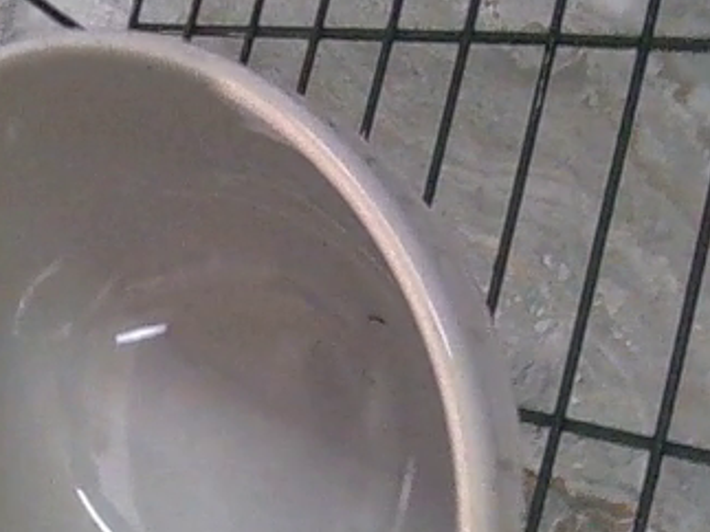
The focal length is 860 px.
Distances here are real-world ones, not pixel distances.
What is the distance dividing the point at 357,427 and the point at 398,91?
18.0cm

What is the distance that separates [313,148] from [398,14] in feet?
0.75

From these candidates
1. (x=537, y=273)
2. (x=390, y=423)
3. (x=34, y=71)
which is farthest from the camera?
(x=537, y=273)

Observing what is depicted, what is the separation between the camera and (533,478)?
25.3 cm

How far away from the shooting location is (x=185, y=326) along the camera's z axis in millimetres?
155

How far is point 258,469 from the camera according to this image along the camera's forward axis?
0.15 metres

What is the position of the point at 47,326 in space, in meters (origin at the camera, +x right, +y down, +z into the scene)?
(-0.056, 0.011, 0.152)

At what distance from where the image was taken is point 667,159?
0.27 m

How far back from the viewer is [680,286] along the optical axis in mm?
255

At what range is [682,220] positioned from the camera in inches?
10.24

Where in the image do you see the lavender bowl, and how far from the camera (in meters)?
[227, 484], 0.152 meters

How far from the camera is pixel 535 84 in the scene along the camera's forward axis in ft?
0.94

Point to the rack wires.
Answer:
(557,42)

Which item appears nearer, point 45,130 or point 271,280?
point 45,130

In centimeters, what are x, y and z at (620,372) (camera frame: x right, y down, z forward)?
(7.7, 3.1, 25.5)

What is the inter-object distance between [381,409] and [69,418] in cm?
6.0

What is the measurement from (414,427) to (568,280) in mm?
142

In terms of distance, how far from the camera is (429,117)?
0.969 feet

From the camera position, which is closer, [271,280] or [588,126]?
[271,280]
